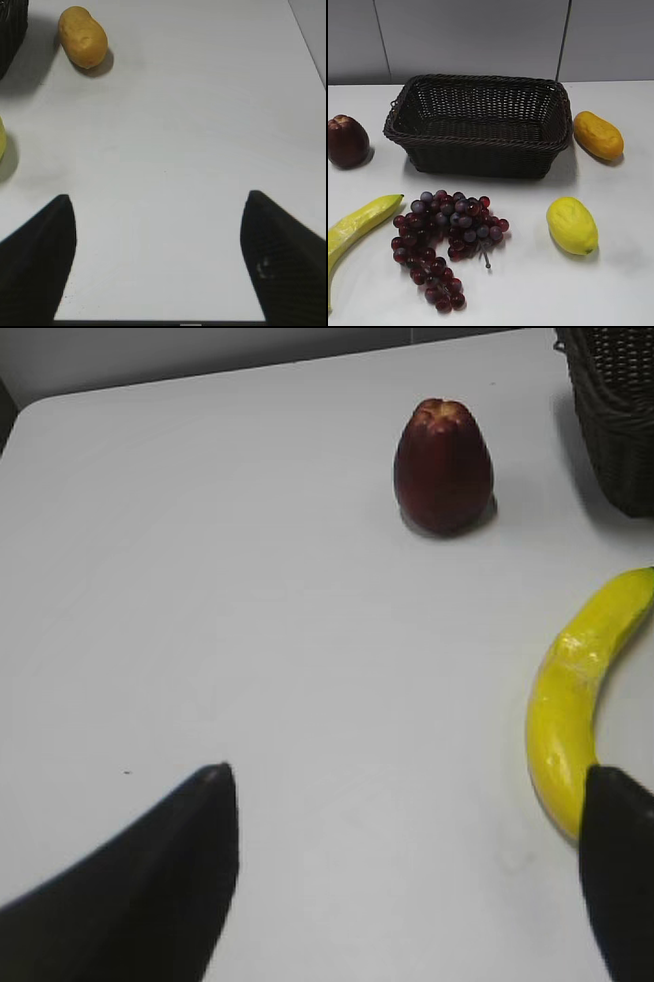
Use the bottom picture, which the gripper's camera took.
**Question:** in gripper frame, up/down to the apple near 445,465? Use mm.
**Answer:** 22 millimeters up.

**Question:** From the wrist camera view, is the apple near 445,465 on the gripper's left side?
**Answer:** No.

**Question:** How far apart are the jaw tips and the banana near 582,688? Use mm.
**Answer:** 252 millimeters.

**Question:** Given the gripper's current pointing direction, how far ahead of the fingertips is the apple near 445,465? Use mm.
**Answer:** 344 millimeters.

